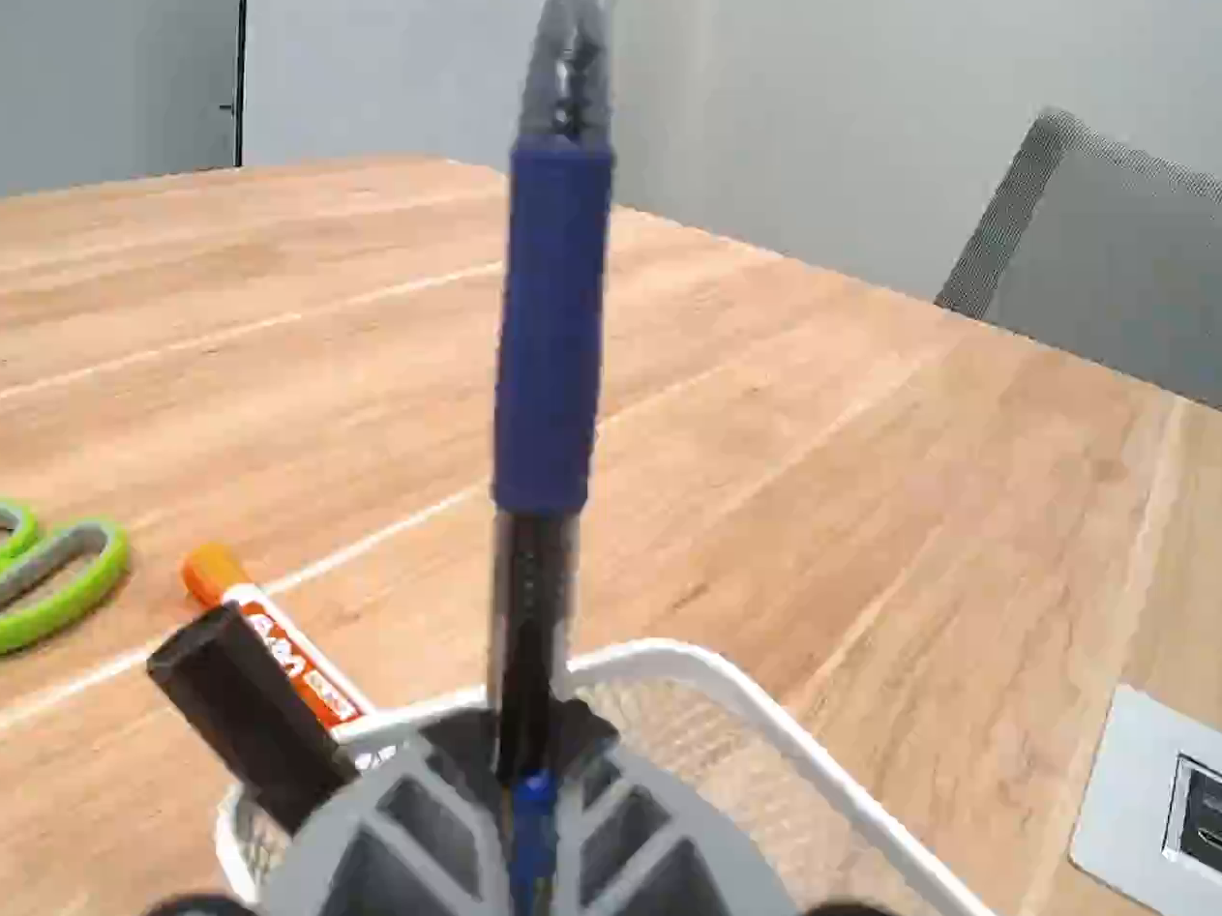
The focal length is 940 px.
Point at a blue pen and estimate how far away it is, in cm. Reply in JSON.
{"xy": [563, 135], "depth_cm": 8.6}
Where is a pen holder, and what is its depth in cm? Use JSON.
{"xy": [674, 702], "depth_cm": 17.2}
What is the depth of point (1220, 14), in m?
1.827
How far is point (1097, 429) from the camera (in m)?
0.617
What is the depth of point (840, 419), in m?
0.559
